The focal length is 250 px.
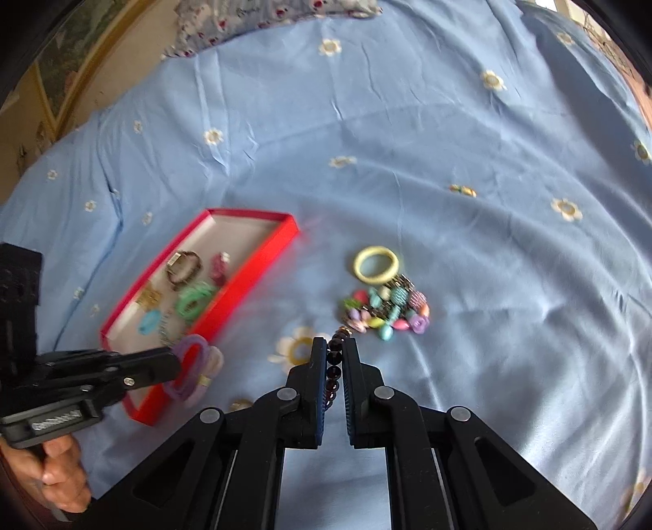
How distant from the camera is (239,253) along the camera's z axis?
12.13 inches

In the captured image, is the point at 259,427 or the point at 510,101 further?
the point at 510,101

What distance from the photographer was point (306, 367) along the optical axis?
0.094 m

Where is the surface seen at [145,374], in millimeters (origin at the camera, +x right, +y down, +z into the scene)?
(-114, 58, 114)

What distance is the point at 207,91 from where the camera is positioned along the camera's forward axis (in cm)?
41.3

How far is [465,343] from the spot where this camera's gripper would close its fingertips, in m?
0.092

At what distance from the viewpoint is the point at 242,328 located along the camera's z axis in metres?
0.222

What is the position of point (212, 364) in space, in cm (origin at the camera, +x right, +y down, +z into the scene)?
(-7.6, 5.4, 14.0)

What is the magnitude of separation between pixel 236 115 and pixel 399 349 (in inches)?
22.22

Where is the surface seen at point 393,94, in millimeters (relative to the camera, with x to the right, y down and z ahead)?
(112, -335, 353)

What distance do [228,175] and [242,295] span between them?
0.373 metres

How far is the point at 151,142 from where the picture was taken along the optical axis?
48.7 centimetres

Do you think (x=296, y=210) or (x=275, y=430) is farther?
(x=296, y=210)

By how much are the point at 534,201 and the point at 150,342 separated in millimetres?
494

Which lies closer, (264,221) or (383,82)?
(264,221)

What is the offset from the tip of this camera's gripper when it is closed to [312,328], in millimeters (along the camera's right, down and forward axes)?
(-17, 4, 74)

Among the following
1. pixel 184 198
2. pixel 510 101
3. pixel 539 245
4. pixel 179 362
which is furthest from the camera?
pixel 184 198

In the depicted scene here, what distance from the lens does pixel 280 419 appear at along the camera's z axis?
69 mm

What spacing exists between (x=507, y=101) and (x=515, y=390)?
445mm

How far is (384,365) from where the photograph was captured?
0.528 ft

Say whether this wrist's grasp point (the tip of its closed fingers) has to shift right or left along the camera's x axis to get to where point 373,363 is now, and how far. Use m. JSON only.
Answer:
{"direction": "right", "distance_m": 0.028}

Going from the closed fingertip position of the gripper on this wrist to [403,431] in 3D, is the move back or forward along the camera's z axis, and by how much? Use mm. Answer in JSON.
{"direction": "back", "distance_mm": 69}

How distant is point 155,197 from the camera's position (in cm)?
56.5

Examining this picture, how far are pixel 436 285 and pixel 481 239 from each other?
0.215 feet

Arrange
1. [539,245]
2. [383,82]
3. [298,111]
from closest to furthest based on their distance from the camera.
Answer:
[539,245], [383,82], [298,111]

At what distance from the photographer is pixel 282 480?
0.117 m

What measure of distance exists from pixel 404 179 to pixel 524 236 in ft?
0.521
